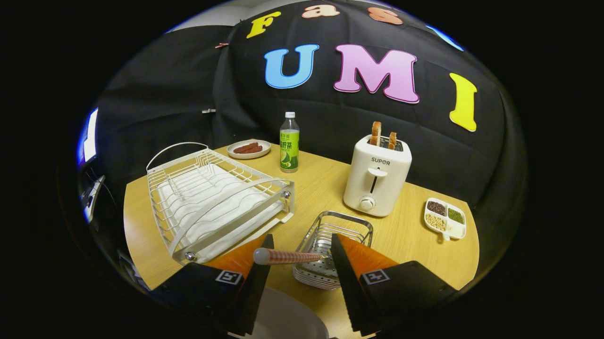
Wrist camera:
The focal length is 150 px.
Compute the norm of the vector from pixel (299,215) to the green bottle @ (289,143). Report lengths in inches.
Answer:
Straight line: 8.9 in.
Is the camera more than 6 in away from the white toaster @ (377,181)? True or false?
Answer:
True.
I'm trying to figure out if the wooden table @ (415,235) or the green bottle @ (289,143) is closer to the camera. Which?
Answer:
Closer: the wooden table
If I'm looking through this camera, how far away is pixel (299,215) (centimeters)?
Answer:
31.7 cm.
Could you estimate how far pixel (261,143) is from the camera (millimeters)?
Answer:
Pixel (261,143) sits about 654 mm away.
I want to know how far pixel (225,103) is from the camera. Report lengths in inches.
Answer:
Close to 30.7 in.
